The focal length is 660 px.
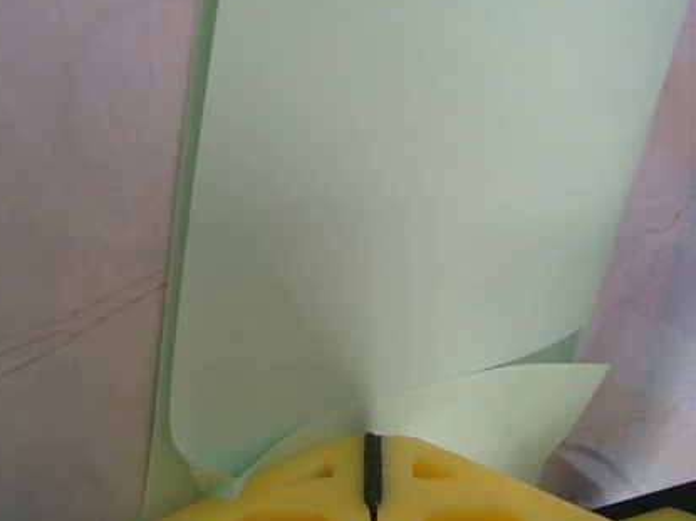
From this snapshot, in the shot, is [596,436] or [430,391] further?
[596,436]

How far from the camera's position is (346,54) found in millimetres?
71

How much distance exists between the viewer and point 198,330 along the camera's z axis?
69mm

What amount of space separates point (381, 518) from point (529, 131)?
0.06m

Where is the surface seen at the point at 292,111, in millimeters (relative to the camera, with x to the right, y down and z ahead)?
(-6, -16, 68)

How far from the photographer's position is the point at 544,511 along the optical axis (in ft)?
0.23

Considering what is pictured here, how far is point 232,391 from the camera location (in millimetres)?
75

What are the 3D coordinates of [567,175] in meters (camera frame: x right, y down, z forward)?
(0.039, -0.015, 0.114)

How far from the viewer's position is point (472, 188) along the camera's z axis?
9.5 cm

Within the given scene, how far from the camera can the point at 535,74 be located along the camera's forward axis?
0.321ft

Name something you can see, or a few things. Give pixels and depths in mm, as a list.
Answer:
- paper (428, 123): 84 mm

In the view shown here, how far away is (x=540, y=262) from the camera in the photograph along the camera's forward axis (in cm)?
11.7

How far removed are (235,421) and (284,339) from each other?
0.01 m

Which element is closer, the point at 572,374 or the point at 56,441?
the point at 56,441

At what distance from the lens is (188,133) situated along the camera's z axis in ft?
0.20

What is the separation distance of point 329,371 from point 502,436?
0.06m

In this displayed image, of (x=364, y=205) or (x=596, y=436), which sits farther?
(x=596, y=436)

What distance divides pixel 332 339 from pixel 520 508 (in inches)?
1.15
